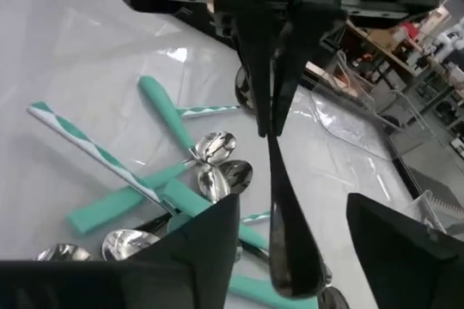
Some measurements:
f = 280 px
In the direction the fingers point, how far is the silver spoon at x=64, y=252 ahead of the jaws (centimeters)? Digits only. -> 3.9
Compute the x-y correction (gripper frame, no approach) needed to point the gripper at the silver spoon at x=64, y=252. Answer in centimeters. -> left 13.3 and down 5.8
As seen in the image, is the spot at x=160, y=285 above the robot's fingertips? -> no
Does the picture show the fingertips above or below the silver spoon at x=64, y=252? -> above
